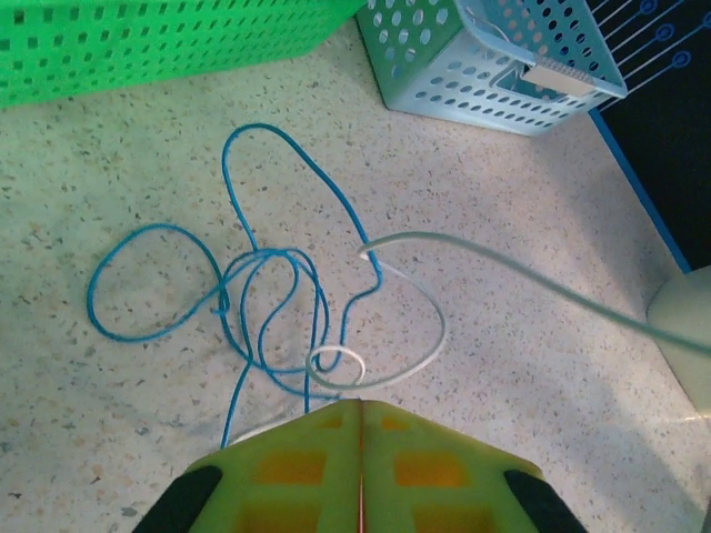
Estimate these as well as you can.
Operator: How far left or right should I steer the arm to line up with the green basket at pixel (62,49)? Measure in m.
Robot: 0.101 to the left
Operator: How far past the fingertips, in the pointing direction, is the light blue basket at pixel (509,66)? Measure in m. Leave out the unit.
Robot: 0.236
Operator: How far is the light blue basket at pixel (509,66) displaced sideways from the gripper fingers? Measure in m.
Robot: 0.093 to the right
Operator: Estimate how much forward motion is left before the fingertips draw even with the green basket at pixel (62,49). Measure in m. Leave out the unit.
Robot: 0.091
